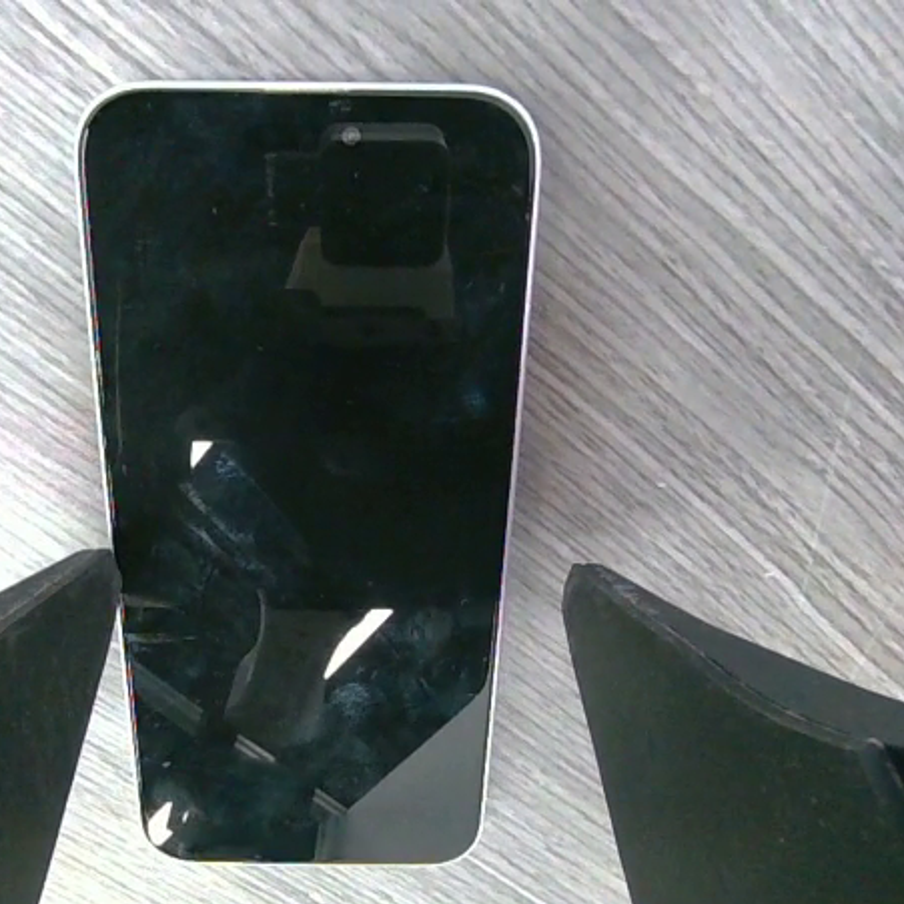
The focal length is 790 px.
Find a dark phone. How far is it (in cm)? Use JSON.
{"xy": [309, 251], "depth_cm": 13.3}
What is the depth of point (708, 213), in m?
0.141
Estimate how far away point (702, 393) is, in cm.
15.2
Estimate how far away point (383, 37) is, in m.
0.128
